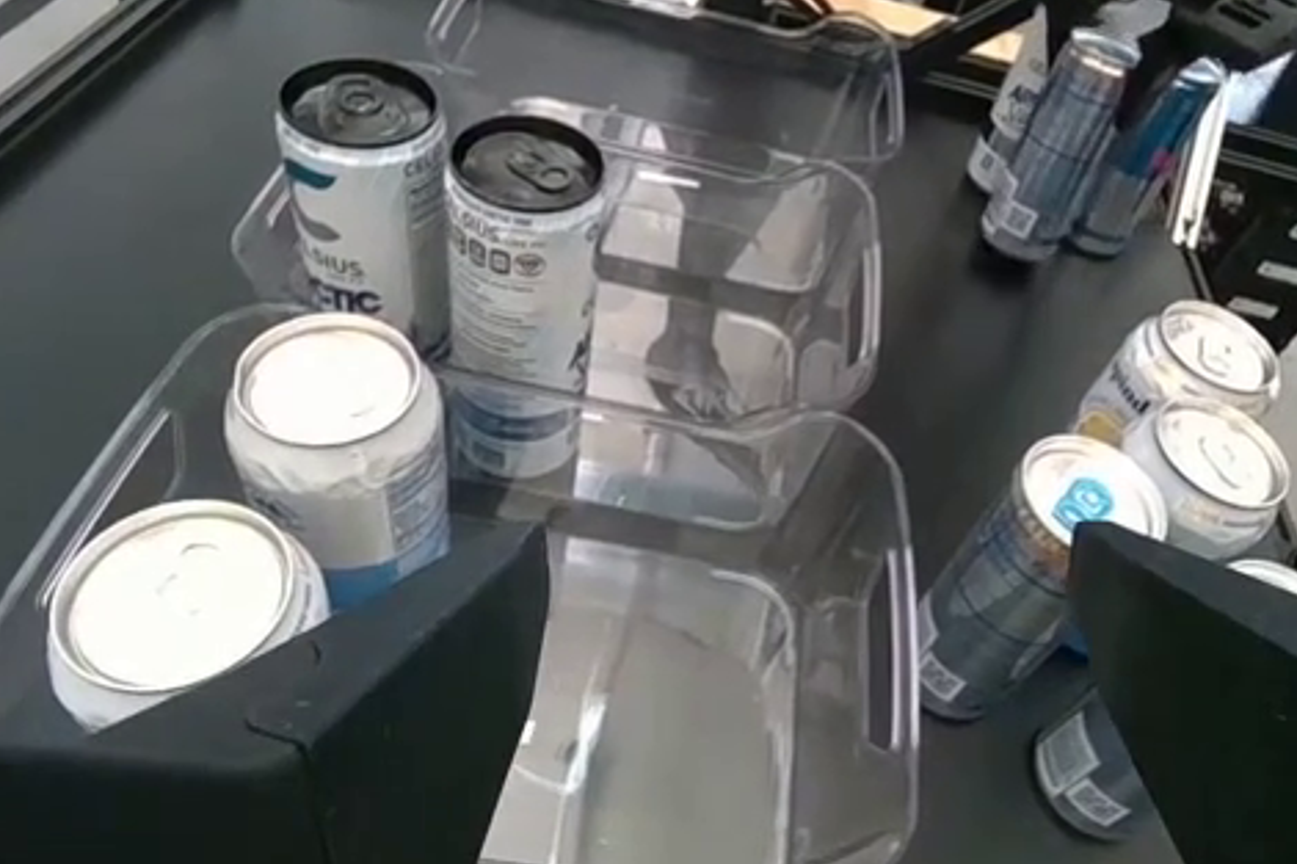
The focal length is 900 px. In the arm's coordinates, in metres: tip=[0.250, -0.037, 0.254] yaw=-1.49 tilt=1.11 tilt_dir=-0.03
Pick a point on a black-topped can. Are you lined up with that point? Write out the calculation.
Black-topped can: at (522, 164)
Where the gripper would land if lowered straight down: below the picture
Gap right in the picture ≈ -0.068 m
Gap up in the picture ≈ 0.211 m
Picture right, in the arm's axes = (cos(yaw), sin(yaw)) = (cos(-1.49), sin(-1.49)) = (0.081, -0.997)
Picture up, in the arm's axes = (-sin(yaw), cos(yaw)) = (0.997, 0.081)
Move = gap right · picture right + gap up · picture up = -0.068 · (0.081, -0.997) + 0.211 · (0.997, 0.081) = (0.205, 0.085) m
Target = tip + move = (0.250, -0.037) + (0.205, 0.085) = (0.455, 0.048) m
Distance to move = √(0.205² + 0.085²) = 0.222 m
Lined up (within 0.02 m)? 0.222 ≥ 0.02, so no
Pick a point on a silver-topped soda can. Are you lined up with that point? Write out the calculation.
Silver-topped soda can: at (191, 589)
Where the gripper would land if lowered straight down: below the picture
Gap right in the picture ≈ -0.125 m
Gap up in the picture ≈ 0.058 m
Picture right, in the arm's axes = (cos(yaw), sin(yaw)) = (cos(-1.49), sin(-1.49)) = (0.081, -0.997)
Picture up, in the arm's axes = (-sin(yaw), cos(yaw)) = (0.997, 0.081)
Move = gap right · picture right + gap up · picture up = -0.125 · (0.081, -0.997) + 0.058 · (0.997, 0.081) = (0.048, 0.129) m
Target = tip + move = (0.250, -0.037) + (0.048, 0.129) = (0.298, 0.092) m
Distance to move = √(0.048² + 0.129²) = 0.138 m
Lined up (within 0.02 m)? 0.138 ≥ 0.02, so no
